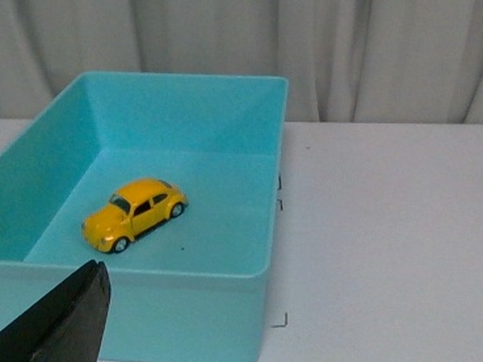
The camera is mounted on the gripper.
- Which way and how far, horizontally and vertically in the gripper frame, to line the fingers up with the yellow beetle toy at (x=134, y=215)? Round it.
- In the gripper frame, pointing the fingers straight at the yellow beetle toy at (x=134, y=215) calls for a shift of 0.12 m to the left and 0.21 m down.
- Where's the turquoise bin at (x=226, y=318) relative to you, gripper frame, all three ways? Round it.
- The move is 0.03 m to the left, 0.19 m down and 0.17 m forward.
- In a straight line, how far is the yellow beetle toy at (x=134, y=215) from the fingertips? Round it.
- Around 0.39 m, I'd say.
